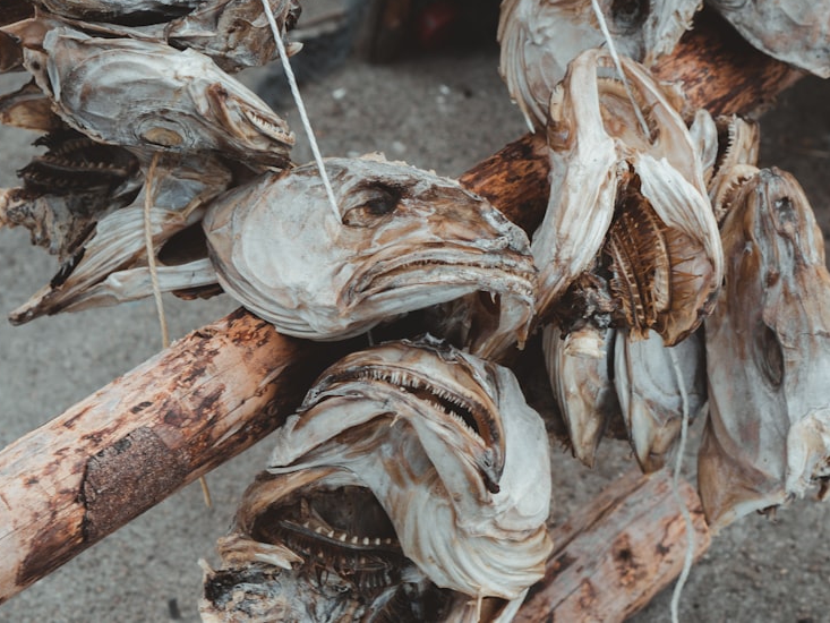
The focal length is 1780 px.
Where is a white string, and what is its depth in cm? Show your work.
Location: (154, 270)
Endpoints: (154, 154), (208, 504)
Apparent size = sqrt((208 - 154)^2 + (504 - 154)^2) = 354 px
True size ≈ 20.8 cm
Depth = focal length * true size / apparent size = 1780 * 20.8 / 354 = 104.6 cm
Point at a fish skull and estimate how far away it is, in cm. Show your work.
Location: (801, 366)
Endpoints: (767, 169), (821, 495)
Apparent size = sqrt((821 - 767)^2 + (495 - 169)^2) = 330 px
True size ≈ 20.2 cm
Depth = focal length * true size / apparent size = 1780 * 20.2 / 330 = 109.0 cm
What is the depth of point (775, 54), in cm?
123.0
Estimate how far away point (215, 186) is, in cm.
104.6
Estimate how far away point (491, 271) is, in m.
0.987
